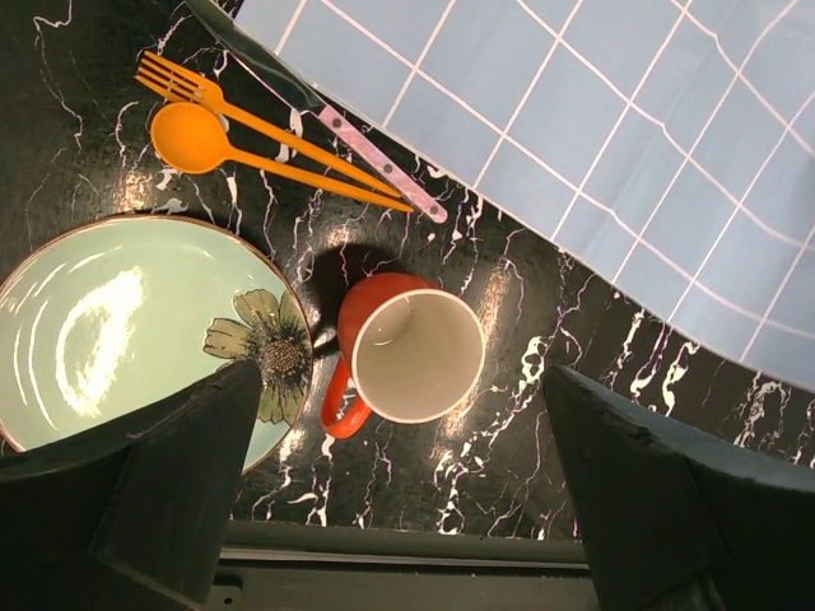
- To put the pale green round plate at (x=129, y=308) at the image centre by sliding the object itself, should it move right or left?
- Right
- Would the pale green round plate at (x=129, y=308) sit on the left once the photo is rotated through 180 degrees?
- No
